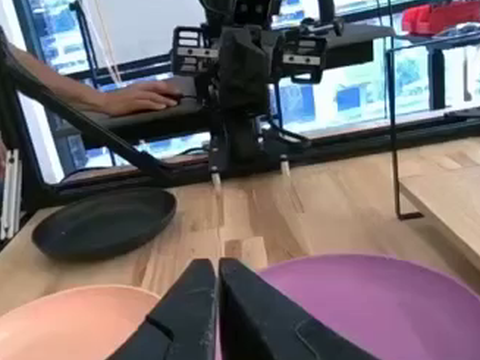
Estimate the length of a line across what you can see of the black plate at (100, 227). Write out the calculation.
Actual size ~ 18.8 cm
Edge pixels: (35, 243), (174, 208)
Size in the image = sqrt((174 - 35)**2 + (243 - 208)**2) = 143 px
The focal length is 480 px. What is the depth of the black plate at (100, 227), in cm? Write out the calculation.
Depth = focal length * actual size / size in the image = 480 * 18.8 / 143 = 63.1 cm
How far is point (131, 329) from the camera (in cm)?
42.6
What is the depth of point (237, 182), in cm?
71.8
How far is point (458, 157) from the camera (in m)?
0.632
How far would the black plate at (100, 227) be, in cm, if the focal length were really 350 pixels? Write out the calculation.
Depth = focal length * actual size / size in the image = 350 * 18.8 / 143 = 46.0 cm
